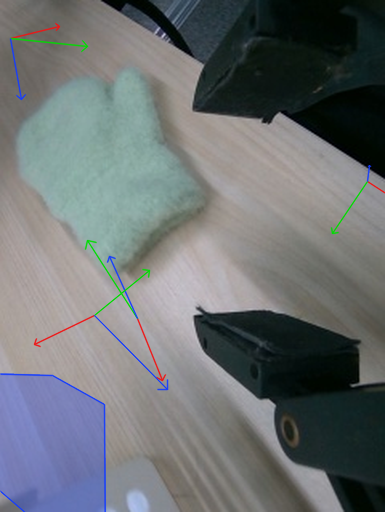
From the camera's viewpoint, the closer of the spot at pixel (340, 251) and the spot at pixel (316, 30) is the spot at pixel (316, 30).
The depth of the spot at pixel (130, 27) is 20.6 centimetres.
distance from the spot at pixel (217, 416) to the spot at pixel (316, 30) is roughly 12.8 centimetres
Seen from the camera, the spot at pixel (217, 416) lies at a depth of 13.6 centimetres.
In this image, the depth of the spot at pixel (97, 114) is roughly 16.9 centimetres.
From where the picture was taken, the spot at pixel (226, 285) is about 14.6 centimetres away.
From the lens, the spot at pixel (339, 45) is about 6.9 centimetres away.
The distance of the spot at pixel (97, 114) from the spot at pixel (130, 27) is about 7.9 centimetres.
